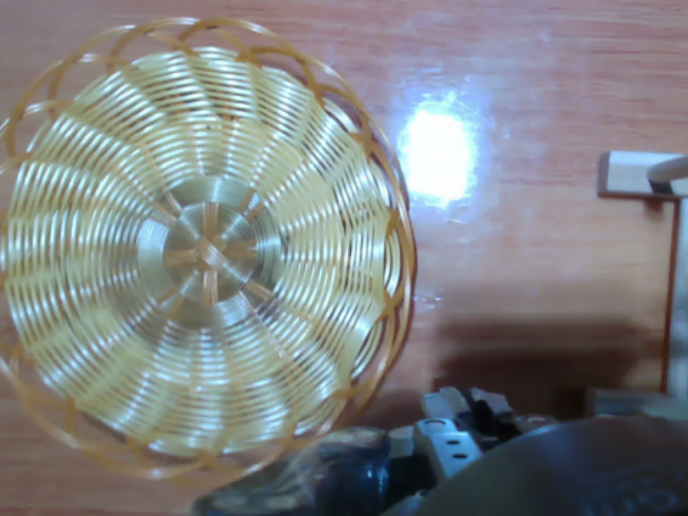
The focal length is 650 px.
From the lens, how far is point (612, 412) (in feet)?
1.00

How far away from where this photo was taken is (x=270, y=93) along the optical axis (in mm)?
317

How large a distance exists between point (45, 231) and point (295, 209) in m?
0.13

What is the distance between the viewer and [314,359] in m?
0.33

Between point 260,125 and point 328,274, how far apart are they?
8.3 cm

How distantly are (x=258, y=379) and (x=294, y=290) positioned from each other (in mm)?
49

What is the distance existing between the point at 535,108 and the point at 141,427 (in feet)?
0.83

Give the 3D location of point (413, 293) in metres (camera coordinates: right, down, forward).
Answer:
(0.036, 0.018, 0.335)

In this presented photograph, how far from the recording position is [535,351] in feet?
1.07

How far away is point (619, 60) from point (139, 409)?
0.29 metres

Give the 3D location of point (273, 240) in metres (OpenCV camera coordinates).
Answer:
(-0.037, -0.009, 0.337)

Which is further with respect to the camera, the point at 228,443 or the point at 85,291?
the point at 85,291

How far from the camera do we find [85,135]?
334 millimetres

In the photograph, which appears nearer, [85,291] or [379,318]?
[379,318]

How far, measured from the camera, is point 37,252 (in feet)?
1.10

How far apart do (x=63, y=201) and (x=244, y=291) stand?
4.09 inches

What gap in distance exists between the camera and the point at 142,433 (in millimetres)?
326

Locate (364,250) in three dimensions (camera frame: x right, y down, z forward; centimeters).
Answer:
(1.0, -0.4, 32.4)

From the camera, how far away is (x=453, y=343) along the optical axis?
1.093ft

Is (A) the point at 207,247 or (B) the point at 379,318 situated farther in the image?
(A) the point at 207,247

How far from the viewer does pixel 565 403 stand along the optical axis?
0.33 metres
